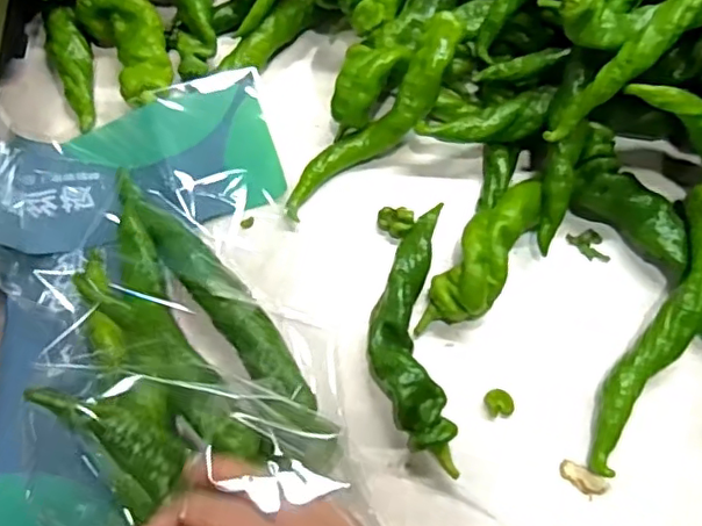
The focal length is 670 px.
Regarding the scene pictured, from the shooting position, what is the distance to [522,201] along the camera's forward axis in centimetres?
46.6

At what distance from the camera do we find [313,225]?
1.617 ft

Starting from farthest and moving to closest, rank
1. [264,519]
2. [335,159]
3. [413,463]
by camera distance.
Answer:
[335,159] → [413,463] → [264,519]

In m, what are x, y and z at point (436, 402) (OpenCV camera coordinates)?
(0.052, 0.085, 0.423)

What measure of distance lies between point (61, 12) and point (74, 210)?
178mm

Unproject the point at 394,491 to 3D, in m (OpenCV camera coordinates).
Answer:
(0.026, 0.140, 0.428)

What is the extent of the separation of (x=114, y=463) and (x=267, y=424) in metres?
0.096

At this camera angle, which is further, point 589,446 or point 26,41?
point 26,41

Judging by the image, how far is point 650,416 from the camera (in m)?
0.454

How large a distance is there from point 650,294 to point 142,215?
362 mm

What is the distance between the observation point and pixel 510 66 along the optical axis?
1.628 feet

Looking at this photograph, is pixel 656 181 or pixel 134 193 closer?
pixel 134 193

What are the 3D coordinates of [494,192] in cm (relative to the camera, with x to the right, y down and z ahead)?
(10.4, -5.2, 49.4)

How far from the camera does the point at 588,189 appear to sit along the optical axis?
47.7 centimetres

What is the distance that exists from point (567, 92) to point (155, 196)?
297mm

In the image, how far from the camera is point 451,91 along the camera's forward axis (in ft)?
1.765

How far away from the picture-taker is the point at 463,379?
45.8 cm

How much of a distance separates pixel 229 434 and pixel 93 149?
24.7cm

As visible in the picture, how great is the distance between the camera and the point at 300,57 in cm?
55.5

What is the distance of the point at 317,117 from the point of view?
0.525 metres

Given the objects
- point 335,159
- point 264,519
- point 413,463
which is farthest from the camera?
point 335,159

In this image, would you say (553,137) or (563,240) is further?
(563,240)

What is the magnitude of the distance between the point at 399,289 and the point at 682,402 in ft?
0.648
